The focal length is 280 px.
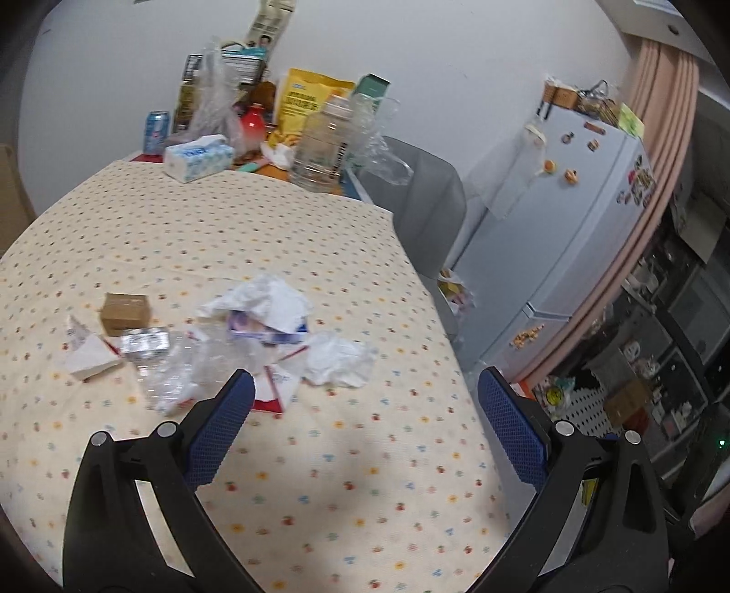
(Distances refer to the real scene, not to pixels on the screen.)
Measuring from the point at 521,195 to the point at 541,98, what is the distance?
0.560 meters

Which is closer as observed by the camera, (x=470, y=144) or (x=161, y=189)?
(x=161, y=189)

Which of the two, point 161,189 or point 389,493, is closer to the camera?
point 389,493

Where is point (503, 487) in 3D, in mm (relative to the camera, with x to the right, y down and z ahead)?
(149, 209, 219)

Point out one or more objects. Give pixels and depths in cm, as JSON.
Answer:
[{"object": "small box", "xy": [269, 330], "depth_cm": 24.3}]

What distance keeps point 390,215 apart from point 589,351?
185.5 cm

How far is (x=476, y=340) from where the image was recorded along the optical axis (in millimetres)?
1266

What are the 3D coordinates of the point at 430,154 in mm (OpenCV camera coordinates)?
(276, -579, 1053)

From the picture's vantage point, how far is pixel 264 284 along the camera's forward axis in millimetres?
249

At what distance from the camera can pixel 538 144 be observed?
3.095ft

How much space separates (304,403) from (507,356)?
121.4cm

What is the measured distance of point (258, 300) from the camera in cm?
24.1

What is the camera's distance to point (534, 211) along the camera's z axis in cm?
100.8

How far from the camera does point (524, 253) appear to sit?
3.486ft

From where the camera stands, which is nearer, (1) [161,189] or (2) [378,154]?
(1) [161,189]

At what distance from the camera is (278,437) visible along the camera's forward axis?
0.193 metres

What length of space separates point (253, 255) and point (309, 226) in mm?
148

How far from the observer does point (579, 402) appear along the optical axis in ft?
5.401
